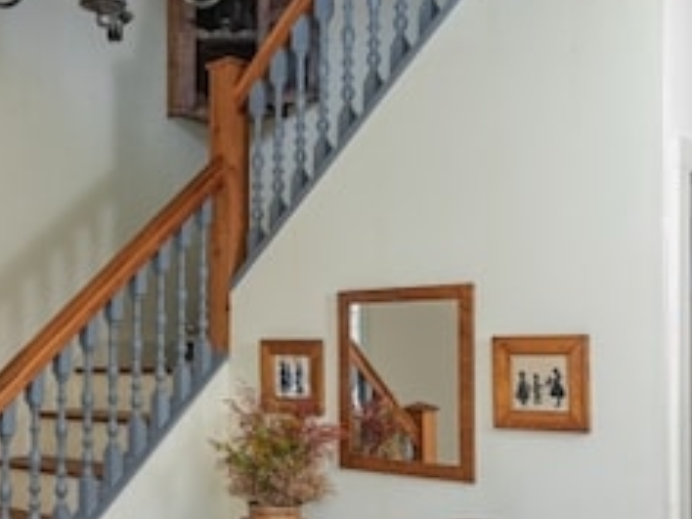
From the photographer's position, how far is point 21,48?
4326 mm

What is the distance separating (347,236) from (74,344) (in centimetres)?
100

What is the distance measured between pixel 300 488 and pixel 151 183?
2.47m

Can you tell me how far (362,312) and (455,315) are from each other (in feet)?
1.16

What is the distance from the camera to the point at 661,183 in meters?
2.63

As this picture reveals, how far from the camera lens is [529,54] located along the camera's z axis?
2910mm

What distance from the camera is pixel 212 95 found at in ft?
12.2

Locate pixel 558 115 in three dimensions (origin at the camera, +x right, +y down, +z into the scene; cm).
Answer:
(58, -39, 282)

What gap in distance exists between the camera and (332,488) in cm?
315

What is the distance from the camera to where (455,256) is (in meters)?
2.96

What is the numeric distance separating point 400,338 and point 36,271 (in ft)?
6.72

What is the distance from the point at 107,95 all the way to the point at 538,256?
8.98ft

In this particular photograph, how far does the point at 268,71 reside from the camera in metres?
3.66

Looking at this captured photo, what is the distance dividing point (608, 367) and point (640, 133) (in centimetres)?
63

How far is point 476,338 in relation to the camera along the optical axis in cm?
288

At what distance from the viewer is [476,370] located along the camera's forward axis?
287 cm

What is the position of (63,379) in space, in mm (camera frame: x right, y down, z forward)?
(-936, 394, 2905)

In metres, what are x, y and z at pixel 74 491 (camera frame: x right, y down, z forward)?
(-1.02, 0.87, 3.28)
